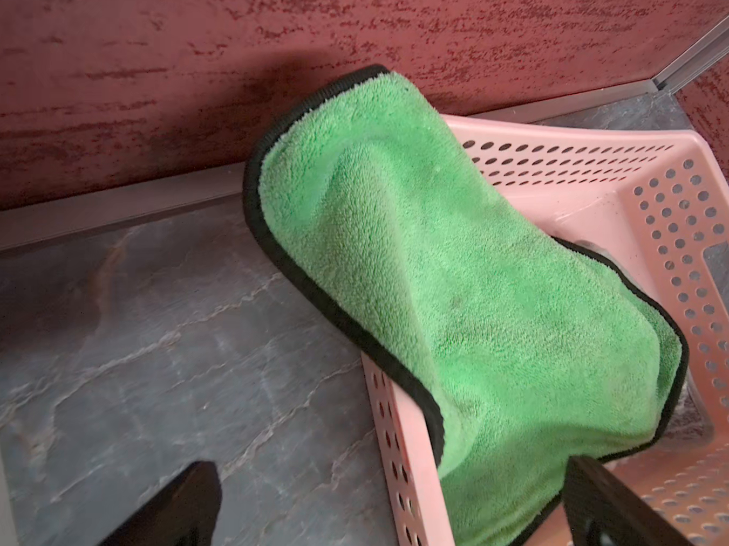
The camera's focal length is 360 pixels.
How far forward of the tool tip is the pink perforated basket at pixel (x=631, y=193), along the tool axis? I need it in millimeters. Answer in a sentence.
Along the tool axis, the pink perforated basket at pixel (x=631, y=193) sits beyond the tool tip by 305 mm.
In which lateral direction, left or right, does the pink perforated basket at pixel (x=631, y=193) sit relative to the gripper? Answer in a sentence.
For alignment with the pink perforated basket at pixel (x=631, y=193), the direction of travel is right.
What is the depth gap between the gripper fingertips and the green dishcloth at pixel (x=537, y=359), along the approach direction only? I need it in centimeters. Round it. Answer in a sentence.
In the gripper's forward direction, the gap from the tips to the green dishcloth at pixel (x=537, y=359) measures 12 cm.
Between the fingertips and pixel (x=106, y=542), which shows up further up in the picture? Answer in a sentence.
In the picture, the fingertips appear further up.
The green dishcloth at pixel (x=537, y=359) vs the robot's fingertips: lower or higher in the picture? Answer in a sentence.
The green dishcloth at pixel (x=537, y=359) is higher in the picture.
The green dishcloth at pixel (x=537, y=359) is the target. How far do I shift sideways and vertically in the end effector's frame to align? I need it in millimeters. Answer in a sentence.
The sideways and vertical offset from the gripper's axis to the green dishcloth at pixel (x=537, y=359) is 92 mm to the right and 64 mm down.
